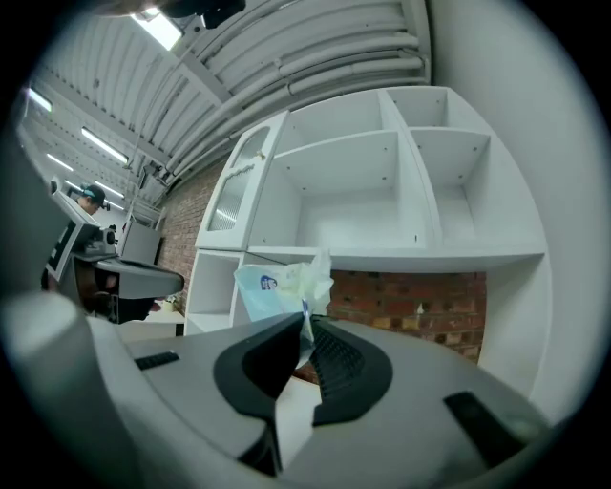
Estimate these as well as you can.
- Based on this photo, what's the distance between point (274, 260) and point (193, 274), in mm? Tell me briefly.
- From point (274, 260) to point (193, 274) it is 329 millimeters.
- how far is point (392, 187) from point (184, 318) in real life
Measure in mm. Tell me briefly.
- The distance from point (184, 318) to point (392, 187) is 1576 millimeters.
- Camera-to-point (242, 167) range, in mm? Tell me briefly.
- From the lens, point (242, 167) is about 483 millimeters away.
